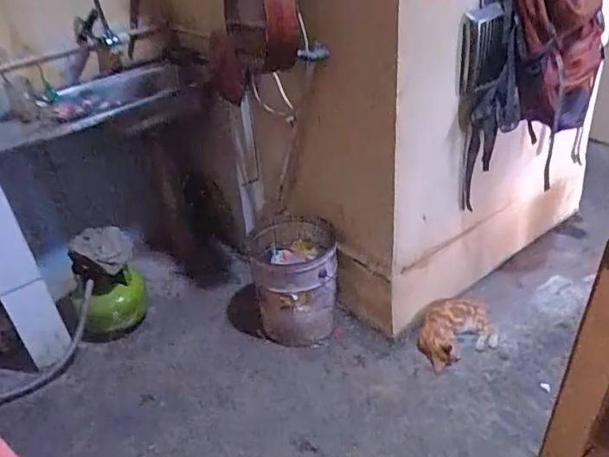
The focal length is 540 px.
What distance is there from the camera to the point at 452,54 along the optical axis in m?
1.832

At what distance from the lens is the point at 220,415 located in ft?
5.208

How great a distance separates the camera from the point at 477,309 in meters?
1.806

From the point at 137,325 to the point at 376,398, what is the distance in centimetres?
80.9

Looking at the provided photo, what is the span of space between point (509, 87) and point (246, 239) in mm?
969

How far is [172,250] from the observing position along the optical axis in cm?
192.8

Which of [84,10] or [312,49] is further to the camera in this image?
[84,10]

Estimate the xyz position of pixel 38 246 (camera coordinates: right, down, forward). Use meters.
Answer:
(-0.878, 0.059, 1.767)

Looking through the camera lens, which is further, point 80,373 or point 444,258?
point 444,258

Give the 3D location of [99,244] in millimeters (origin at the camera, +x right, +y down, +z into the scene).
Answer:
(-622, 48, 1623)

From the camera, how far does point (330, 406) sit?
1.546 m

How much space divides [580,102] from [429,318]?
806 mm

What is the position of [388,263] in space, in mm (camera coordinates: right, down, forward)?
(263, 109, 1671)

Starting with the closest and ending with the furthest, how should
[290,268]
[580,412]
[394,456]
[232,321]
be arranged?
1. [580,412]
2. [394,456]
3. [290,268]
4. [232,321]

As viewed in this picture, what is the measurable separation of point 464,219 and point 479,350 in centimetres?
45.5

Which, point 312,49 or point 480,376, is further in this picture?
point 480,376

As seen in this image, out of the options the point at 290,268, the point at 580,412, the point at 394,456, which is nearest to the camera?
the point at 580,412

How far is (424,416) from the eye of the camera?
4.935 feet

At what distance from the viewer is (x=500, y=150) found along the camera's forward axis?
172.9 centimetres

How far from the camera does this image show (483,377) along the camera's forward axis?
5.323ft

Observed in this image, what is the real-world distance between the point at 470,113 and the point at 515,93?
145 millimetres

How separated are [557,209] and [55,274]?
205.1 cm

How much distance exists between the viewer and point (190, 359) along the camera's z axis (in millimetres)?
1735
